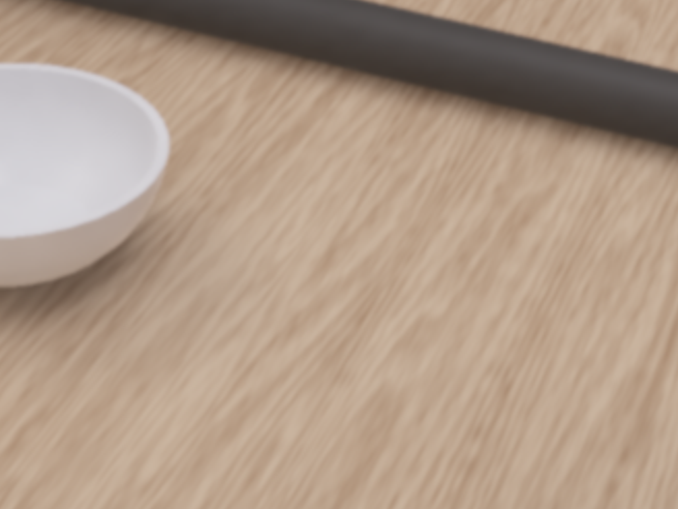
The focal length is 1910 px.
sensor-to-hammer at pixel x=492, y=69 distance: 628 mm
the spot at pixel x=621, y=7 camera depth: 710 mm
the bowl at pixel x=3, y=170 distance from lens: 586 mm
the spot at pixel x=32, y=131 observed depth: 589 mm
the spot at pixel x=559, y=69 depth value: 622 mm
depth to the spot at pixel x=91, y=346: 527 mm
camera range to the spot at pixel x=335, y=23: 645 mm
